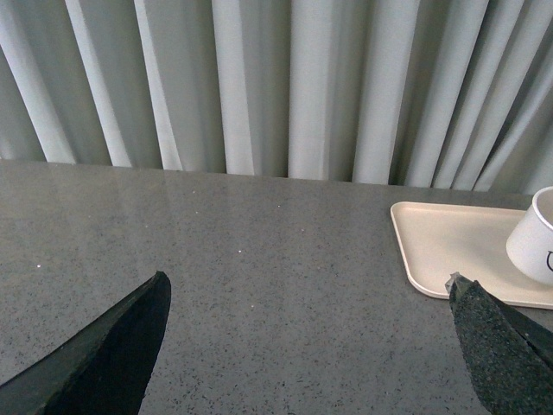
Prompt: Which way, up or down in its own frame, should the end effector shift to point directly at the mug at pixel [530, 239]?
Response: down

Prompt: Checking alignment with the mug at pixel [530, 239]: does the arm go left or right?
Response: right

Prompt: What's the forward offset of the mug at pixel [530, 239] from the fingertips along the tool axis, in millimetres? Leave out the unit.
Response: 248

